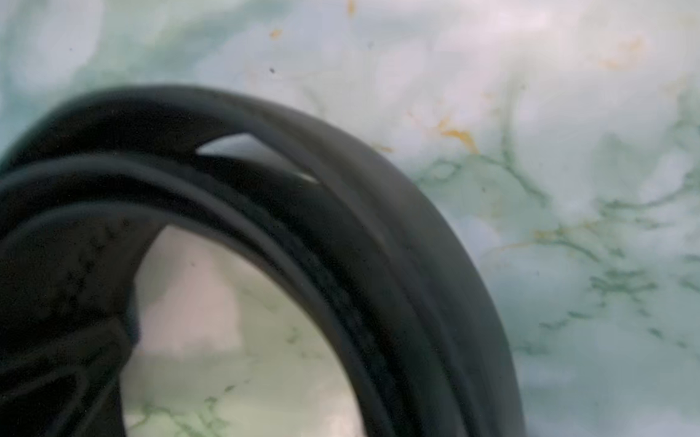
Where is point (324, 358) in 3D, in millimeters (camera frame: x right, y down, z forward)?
(-6, 35, 111)

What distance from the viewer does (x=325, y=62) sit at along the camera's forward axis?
4.30 inches

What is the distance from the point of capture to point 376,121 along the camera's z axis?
104mm

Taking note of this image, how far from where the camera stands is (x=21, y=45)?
0.480ft

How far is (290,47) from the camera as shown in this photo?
0.113 m

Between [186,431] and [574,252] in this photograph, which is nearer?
[574,252]

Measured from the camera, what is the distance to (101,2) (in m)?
0.135

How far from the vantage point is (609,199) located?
0.084 metres

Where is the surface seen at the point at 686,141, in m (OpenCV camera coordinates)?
(0.072, -0.016, 0.078)

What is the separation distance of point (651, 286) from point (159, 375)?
133mm

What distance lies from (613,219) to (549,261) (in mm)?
16

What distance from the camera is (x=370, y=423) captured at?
0.236 feet

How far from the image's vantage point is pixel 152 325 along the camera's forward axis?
0.431 feet

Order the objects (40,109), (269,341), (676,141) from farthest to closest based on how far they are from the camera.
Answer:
(40,109) > (269,341) > (676,141)

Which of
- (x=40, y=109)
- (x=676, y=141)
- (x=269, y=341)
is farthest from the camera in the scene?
(x=40, y=109)

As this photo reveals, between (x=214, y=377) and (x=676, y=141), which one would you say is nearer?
(x=676, y=141)

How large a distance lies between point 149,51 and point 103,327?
72 millimetres

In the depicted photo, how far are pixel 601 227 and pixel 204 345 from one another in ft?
0.358

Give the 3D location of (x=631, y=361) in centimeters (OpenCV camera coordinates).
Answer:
(6.3, 3.0, 8.3)

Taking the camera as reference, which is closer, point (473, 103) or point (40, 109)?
point (473, 103)

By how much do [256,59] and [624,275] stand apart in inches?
4.10

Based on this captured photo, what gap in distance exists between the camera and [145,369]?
0.435 feet
